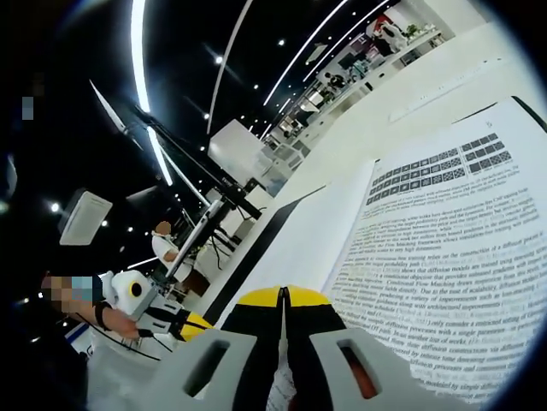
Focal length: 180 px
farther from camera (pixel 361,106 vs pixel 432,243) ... pixel 361,106
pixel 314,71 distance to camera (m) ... 4.347
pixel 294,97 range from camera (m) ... 4.742
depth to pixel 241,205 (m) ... 0.614
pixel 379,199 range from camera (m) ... 0.137
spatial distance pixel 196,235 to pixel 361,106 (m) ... 0.726
